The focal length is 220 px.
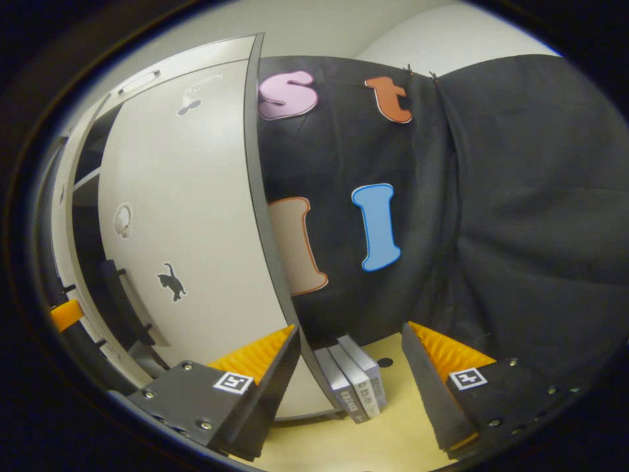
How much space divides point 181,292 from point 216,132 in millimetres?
228

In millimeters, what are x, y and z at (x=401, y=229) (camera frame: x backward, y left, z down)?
(-607, -267, -25)

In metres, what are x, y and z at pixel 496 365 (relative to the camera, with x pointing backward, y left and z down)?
(-0.049, -0.078, 0.067)

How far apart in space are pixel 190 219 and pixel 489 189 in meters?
0.79

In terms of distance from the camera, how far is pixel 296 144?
51.3 cm

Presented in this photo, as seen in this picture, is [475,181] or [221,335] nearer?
[221,335]

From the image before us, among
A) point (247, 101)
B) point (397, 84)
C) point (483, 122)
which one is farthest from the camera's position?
point (397, 84)

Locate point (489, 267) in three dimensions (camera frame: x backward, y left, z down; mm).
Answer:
(-522, -588, 122)

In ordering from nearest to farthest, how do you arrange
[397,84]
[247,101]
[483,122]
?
[247,101] < [483,122] < [397,84]

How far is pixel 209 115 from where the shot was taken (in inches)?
8.29

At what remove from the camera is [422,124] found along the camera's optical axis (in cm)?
58.1

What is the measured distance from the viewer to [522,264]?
0.40 metres

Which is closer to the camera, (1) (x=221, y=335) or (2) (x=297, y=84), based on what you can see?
(1) (x=221, y=335)

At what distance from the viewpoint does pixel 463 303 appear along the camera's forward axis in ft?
2.18

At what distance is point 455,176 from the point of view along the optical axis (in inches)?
23.93

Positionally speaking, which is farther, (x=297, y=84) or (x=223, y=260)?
(x=297, y=84)

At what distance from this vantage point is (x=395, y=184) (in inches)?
22.99

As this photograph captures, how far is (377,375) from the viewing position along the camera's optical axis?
1.020 ft

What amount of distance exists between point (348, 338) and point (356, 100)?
2.553 feet

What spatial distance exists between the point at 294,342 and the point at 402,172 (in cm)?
62.1

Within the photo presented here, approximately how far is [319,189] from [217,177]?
34.8 cm

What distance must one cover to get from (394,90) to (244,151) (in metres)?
0.70

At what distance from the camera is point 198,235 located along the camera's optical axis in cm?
22.4
